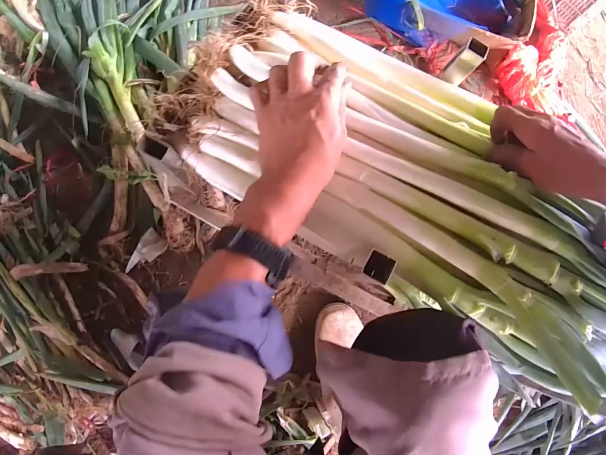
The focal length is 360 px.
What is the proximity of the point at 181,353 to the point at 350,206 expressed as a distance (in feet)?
0.712

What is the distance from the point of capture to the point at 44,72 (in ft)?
2.510

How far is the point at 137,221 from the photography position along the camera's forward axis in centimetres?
73.2

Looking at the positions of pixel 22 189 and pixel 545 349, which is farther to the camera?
pixel 22 189

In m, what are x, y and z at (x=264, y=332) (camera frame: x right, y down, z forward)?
(-0.029, 0.078, 0.256)

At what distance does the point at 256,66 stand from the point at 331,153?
141 mm

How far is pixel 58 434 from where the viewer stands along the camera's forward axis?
593mm

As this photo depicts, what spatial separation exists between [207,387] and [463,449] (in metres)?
0.229

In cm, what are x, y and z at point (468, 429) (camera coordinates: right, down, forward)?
(14.0, 17.4, 24.5)

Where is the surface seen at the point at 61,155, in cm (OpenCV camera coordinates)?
(-61.2, -18.3, 73.2)

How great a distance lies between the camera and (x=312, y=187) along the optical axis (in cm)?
31.6

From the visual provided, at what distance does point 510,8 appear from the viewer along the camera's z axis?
682mm

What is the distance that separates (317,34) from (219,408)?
1.367 feet

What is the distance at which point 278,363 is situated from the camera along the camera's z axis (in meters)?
0.268

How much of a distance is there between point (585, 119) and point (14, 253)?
164.5 centimetres

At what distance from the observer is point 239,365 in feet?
0.776

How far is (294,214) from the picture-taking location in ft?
0.999

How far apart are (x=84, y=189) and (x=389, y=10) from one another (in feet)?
2.765

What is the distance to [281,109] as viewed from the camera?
1.077ft
